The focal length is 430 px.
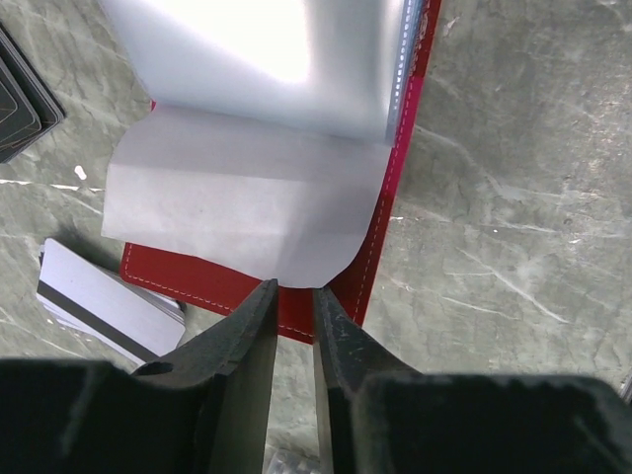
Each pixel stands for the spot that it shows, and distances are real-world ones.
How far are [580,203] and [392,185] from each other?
66mm

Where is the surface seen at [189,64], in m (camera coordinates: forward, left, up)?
(0.129, 0.038, 0.052)

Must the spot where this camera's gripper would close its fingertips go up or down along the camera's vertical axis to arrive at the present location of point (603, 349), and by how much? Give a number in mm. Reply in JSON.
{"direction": "down", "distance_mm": 28}

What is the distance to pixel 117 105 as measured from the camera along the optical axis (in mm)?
182

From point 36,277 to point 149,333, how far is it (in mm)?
89

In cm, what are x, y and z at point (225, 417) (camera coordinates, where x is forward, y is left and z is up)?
(6.3, 1.4, -2.7)

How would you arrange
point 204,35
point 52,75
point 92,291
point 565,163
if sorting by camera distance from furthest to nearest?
point 92,291, point 52,75, point 565,163, point 204,35

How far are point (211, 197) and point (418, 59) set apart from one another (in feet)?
0.270

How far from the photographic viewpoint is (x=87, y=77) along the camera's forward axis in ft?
0.588

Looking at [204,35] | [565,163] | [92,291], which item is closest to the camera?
[204,35]

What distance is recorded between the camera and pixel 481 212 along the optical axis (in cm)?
16.2

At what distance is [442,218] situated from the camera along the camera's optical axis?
0.548ft

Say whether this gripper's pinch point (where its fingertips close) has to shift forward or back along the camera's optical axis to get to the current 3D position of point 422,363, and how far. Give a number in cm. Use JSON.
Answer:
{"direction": "forward", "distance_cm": 5.8}

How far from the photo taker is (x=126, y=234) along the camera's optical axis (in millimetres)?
143

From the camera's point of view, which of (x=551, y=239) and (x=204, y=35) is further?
(x=551, y=239)

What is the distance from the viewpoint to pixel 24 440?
0.097ft

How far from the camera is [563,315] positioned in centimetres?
17.4

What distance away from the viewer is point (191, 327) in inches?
9.45

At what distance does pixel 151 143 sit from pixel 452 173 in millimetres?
106

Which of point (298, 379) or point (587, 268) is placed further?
point (298, 379)

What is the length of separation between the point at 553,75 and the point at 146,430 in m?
0.146

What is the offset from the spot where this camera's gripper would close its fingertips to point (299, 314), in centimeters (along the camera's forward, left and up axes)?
(0.5, -0.1, -1.0)

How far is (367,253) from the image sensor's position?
5.91 inches

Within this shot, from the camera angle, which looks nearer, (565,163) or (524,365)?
(565,163)

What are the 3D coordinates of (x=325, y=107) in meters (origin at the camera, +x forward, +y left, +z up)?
(0.141, -0.003, 0.043)

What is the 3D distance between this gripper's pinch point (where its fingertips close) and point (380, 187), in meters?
0.047
